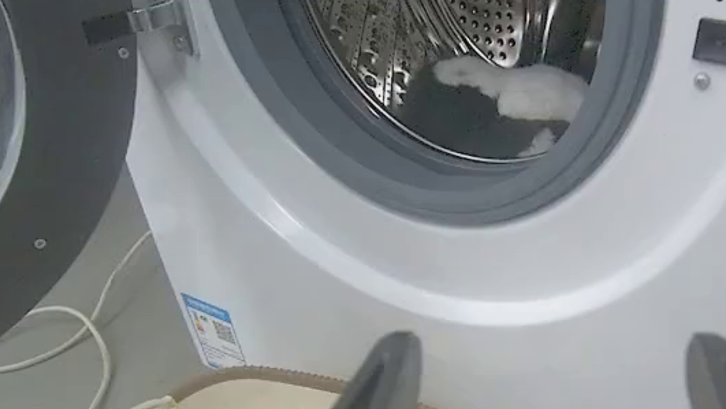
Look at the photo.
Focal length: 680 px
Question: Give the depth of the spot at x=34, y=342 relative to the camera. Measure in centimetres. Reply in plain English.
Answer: Its depth is about 96.1 centimetres.

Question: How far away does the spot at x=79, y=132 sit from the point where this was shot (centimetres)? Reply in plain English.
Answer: Depth: 54.0 centimetres.

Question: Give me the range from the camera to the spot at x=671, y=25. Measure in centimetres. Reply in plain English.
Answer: 34.9 centimetres.

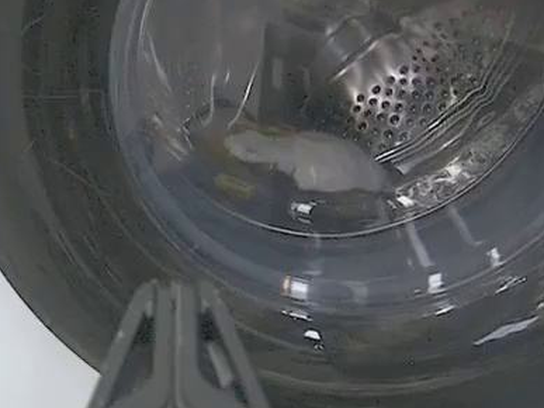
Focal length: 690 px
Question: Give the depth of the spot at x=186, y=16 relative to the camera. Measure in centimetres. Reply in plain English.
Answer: Its depth is about 41.8 centimetres.

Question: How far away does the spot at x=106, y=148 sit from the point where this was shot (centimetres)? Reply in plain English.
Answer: Depth: 42.6 centimetres.

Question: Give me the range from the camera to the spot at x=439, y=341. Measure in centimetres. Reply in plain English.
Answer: 45.4 centimetres.

